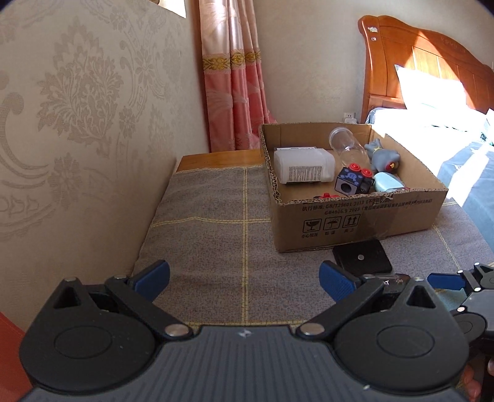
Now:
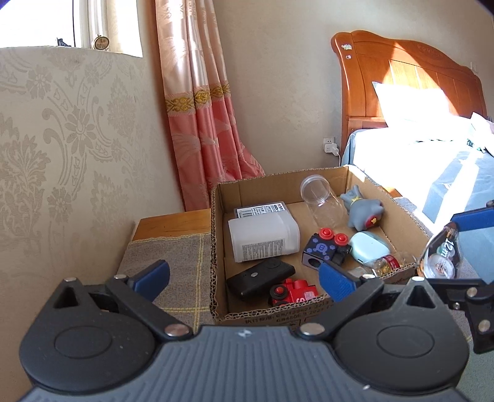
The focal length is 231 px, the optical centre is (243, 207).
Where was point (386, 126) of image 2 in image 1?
[405, 107]
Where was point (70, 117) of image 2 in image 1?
[138, 53]
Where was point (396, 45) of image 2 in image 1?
[420, 34]
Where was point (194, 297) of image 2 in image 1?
[242, 212]
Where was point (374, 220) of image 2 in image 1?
[392, 165]
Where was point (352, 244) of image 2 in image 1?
[375, 179]
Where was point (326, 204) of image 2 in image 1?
[352, 151]
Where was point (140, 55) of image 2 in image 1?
[184, 16]
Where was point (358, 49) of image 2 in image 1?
[383, 33]
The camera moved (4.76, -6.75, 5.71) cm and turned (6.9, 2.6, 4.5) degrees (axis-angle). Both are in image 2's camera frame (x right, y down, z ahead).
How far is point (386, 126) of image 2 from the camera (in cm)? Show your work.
Same point in image 1: (405, 107)
Lens distortion: too large to triangulate
Depth by eye: about 114.0 cm
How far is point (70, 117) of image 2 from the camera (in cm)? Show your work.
Same point in image 1: (138, 53)
Lens distortion: too large to triangulate
Depth by eye: about 23.7 cm
